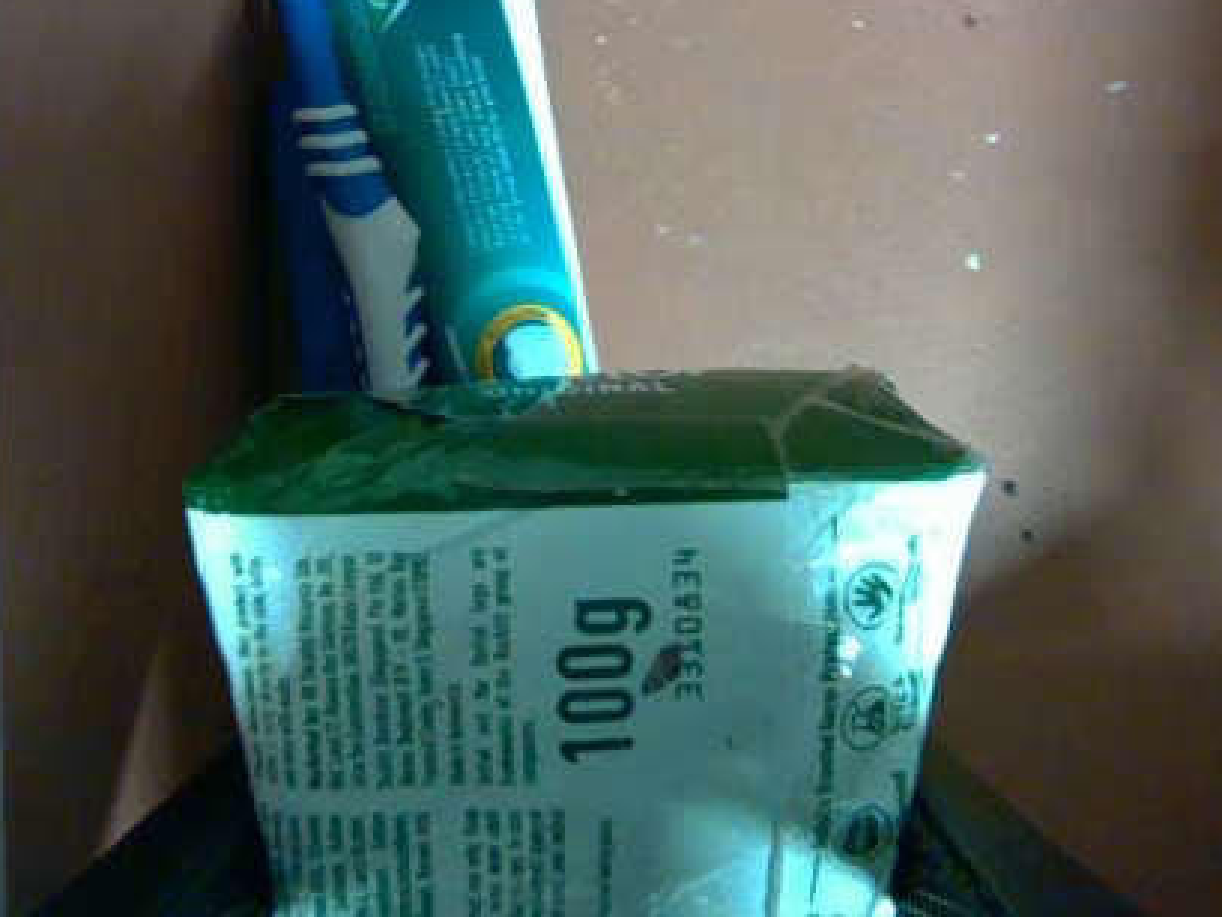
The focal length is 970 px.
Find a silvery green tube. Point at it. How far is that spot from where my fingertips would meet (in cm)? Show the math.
Where the fingertips would meet: pixel (582, 725), depth ≈ 9.5 cm
Silvery green tube: pixel (431, 1), depth ≈ 12.4 cm
Forward = object depth − fingertip depth = 12.4 − 9.5 = 2.9 cm
Right of the fingertips ≈ -2.0 cm
Down from the fingertips ≈ -8.3 cm
Straight-line distance = √(forward² + right² + down²) = √(2.9² + (-2.0)² + (-8.3)²) = 9.0 cm
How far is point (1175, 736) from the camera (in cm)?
17.2
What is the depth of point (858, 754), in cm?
6.5
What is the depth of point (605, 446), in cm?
6.4
